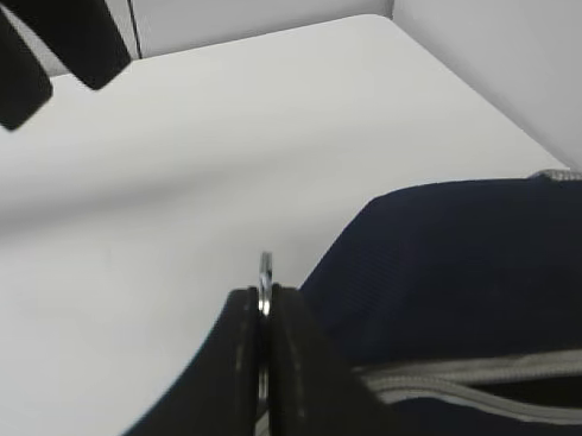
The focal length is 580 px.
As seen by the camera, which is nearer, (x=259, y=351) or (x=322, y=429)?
(x=322, y=429)

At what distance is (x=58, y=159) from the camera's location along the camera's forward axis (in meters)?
0.581

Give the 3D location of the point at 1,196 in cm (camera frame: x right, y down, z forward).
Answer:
(-27.2, -2.0, 54.1)

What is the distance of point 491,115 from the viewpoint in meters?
0.629

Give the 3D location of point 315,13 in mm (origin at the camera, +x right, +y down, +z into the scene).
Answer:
(33, -276, 783)

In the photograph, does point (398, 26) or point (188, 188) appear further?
point (398, 26)

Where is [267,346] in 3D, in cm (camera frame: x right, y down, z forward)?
(-0.4, 2.2, 10.0)

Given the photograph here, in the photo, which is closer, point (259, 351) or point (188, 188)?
point (259, 351)

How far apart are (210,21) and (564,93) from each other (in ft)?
1.372

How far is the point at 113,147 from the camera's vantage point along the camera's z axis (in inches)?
23.44

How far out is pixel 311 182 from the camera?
556mm

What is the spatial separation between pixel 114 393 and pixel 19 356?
0.265ft

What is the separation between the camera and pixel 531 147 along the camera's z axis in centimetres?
58.8

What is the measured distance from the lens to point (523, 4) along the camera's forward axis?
58.3 centimetres

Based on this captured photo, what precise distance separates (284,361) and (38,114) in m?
0.632

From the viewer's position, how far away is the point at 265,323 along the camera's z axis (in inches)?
3.97

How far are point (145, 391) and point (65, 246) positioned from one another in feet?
0.536

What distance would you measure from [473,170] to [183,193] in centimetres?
27.7

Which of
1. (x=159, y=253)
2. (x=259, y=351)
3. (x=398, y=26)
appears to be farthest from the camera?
(x=398, y=26)

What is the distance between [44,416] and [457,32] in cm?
59.0

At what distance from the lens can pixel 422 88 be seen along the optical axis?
670 mm

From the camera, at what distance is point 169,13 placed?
701mm

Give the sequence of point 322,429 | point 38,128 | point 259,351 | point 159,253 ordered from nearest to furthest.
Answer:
1. point 322,429
2. point 259,351
3. point 159,253
4. point 38,128
